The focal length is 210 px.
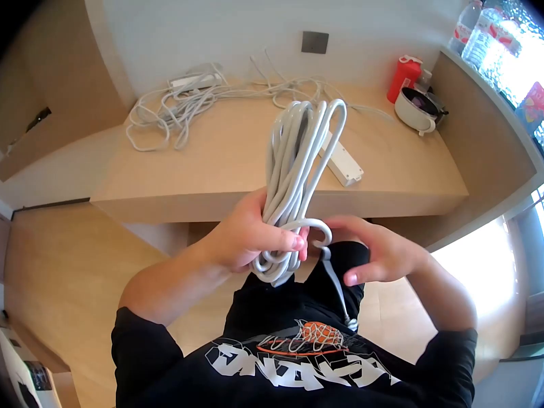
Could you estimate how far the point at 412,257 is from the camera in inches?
8.65

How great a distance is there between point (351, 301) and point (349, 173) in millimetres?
358

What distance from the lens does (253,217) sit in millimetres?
217

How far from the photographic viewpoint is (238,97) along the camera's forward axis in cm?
58.3

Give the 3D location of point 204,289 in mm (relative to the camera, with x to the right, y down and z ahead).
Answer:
(-86, 107, 240)

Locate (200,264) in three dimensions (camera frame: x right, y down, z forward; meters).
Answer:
(-0.079, 0.065, 0.214)

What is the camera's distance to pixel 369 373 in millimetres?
187

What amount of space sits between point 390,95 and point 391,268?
2.332ft

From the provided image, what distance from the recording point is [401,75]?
53.1 centimetres

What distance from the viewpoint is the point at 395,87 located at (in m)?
0.58

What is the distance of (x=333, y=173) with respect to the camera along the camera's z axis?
1.464 ft

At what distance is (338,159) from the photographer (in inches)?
17.49

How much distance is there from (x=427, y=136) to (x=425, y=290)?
0.57 metres

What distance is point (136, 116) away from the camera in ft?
1.66

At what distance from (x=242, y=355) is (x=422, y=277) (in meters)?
0.28

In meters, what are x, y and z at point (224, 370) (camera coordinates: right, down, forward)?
(-0.063, 0.204, 0.194)
